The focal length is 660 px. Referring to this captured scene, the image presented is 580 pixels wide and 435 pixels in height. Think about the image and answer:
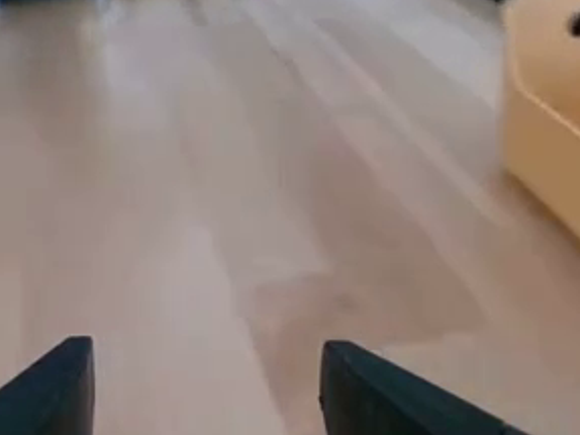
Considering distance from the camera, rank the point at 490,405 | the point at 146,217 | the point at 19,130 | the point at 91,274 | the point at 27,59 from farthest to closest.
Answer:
the point at 27,59 → the point at 19,130 → the point at 146,217 → the point at 91,274 → the point at 490,405

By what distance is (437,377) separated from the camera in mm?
254

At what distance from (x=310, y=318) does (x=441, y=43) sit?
0.307m

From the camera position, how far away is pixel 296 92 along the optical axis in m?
0.448

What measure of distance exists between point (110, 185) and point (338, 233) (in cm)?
12.7

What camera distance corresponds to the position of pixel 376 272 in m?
0.302

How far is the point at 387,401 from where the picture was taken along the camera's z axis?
0.085m

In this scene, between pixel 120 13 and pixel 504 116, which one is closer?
pixel 504 116

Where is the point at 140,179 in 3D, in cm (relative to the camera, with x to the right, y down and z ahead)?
(-8.4, -2.2, 36.0)

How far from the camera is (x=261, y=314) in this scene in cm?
27.7

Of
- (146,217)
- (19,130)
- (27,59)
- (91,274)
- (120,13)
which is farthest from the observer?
(120,13)

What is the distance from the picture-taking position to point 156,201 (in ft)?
1.122

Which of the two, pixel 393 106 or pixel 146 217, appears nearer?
pixel 146 217

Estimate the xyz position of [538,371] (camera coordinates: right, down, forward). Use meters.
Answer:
(0.089, 0.057, 0.259)

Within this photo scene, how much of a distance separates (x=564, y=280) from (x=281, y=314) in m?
0.120

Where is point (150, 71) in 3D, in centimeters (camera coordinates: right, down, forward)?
(-10.3, -10.7, 47.8)

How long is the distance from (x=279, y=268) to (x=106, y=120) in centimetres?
18.3

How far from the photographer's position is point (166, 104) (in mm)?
435

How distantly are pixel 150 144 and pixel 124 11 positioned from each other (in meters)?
0.247

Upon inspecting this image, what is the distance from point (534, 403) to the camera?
247 mm

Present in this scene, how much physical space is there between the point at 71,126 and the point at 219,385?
23.7 cm

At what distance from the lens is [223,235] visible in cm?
32.1
